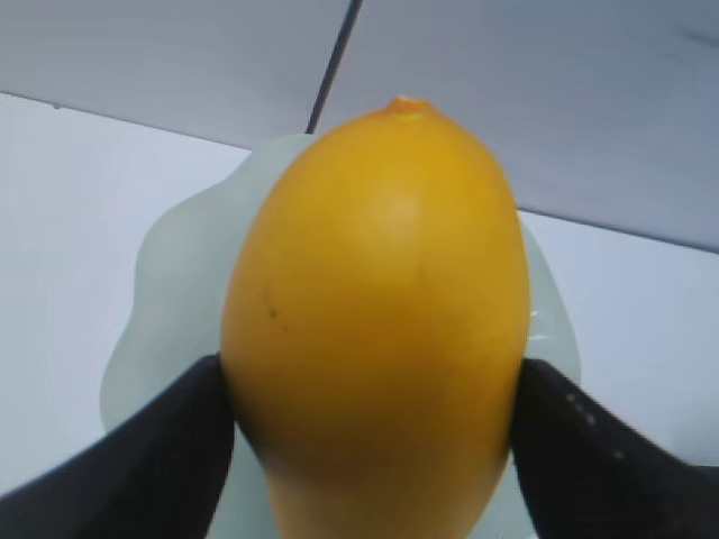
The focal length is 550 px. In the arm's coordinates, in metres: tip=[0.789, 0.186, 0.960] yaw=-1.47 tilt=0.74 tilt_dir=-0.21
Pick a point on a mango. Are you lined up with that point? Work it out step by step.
Mango: at (376, 326)
Where the gripper would land if it went straight down: (369, 395)
Gap right in the picture ~ -0.009 m
Gap up in the picture ~ 0.009 m
Picture right, in the arm's axes = (cos(yaw), sin(yaw)) = (cos(-1.47), sin(-1.47)) = (0.101, -0.995)
Picture up, in the arm's axes = (-sin(yaw), cos(yaw)) = (0.995, 0.101)
Move = gap right * picture right + gap up * picture up = -0.009 * (0.101, -0.995) + 0.009 * (0.995, 0.101) = (0.008, 0.010) m
Goal = tip + move = (0.789, 0.186) + (0.008, 0.010) = (0.797, 0.196) m
Length of the move = sqrt(0.008**2 + 0.010**2) = 0.013 m
Lined up (within 0.02 m)? 0.013 < 0.02, so yes
